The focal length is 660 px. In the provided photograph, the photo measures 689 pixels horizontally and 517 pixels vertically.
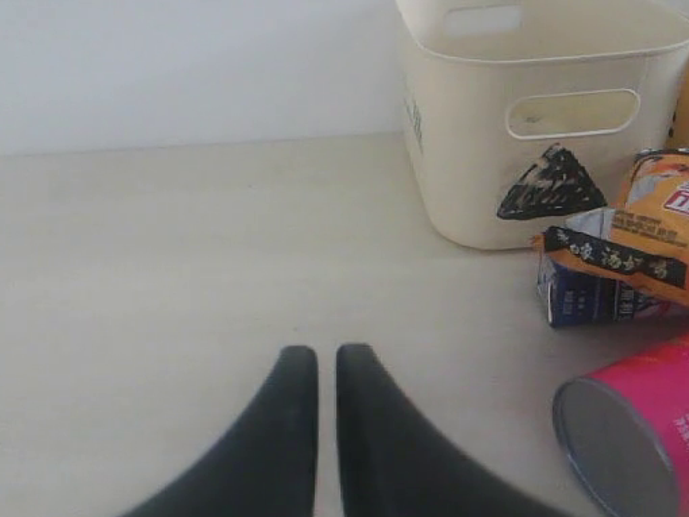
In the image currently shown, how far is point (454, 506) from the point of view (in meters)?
0.066

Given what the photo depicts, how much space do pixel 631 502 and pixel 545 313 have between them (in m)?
0.153

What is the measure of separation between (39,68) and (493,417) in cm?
53.6

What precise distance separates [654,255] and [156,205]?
1.332 feet

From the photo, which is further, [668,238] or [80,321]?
[80,321]

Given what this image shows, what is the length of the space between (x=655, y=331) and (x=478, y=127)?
0.528 ft

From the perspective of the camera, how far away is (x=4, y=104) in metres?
0.655

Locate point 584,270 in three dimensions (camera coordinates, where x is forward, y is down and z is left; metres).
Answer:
(0.355, 0.006, -0.126)

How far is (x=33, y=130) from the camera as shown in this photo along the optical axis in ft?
2.202

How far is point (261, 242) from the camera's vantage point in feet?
1.697

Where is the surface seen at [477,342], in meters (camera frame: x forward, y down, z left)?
(0.407, 0.051, -0.080)

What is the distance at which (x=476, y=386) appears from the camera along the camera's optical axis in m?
0.377

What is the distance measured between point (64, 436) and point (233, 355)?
0.102m

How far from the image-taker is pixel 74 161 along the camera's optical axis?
0.666 m

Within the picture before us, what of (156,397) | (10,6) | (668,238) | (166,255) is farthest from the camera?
(10,6)

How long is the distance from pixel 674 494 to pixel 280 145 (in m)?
0.499

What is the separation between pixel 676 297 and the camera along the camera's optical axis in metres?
0.320

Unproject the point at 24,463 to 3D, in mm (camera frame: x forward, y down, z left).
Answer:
(349, 107, 166)

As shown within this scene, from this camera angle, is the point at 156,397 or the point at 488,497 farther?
the point at 156,397

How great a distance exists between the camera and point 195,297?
1.513 feet

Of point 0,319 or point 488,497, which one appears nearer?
point 488,497

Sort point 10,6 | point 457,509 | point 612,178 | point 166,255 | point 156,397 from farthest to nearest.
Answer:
point 10,6
point 166,255
point 612,178
point 156,397
point 457,509

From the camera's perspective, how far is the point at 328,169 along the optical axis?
0.620m
